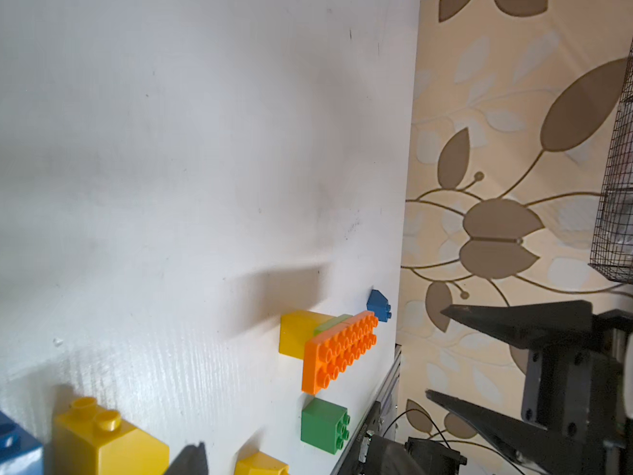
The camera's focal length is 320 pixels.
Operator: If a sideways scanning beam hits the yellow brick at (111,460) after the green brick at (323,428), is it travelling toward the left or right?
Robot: left
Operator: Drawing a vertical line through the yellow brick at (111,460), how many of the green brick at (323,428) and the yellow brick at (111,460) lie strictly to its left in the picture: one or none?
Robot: none
